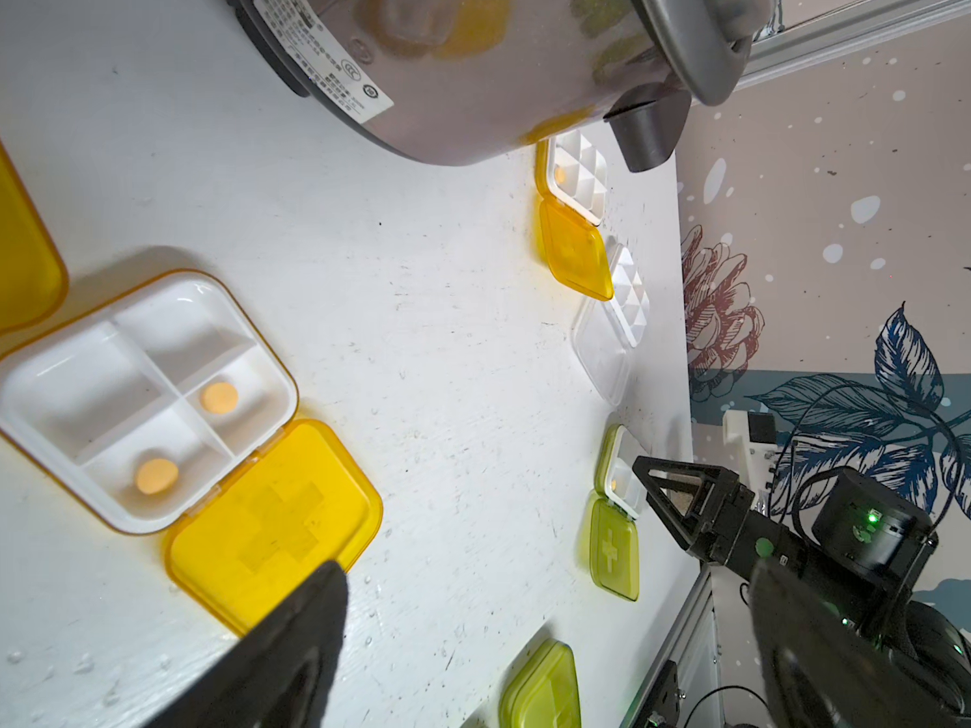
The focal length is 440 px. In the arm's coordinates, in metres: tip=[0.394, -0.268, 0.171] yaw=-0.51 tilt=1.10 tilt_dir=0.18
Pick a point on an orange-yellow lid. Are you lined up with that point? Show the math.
Orange-yellow lid: pixel (295, 512)
Going straight down, the gripper lands at: (237, 493)
Offset right in the image ≈ 0.025 m
Offset up in the image ≈ -0.011 m
Image right, in the arm's axes = (cos(yaw), sin(yaw)) = (cos(-0.51), sin(-0.51)) = (0.873, -0.488)
Image up, in the arm's axes = (-sin(yaw), cos(yaw)) = (0.488, 0.873)
Move = offset right · image right + offset up · image up = 0.025 · (0.873, -0.488) + (-0.011) · (0.488, 0.873) = (0.016, -0.022) m
Target = tip + move = (0.394, -0.268) + (0.016, -0.022) = (0.410, -0.290) m
Distance to move = √(0.016² + (-0.022)²) = 0.027 m
Lined up (within 0.02 m)? 0.027 ≥ 0.02, so no
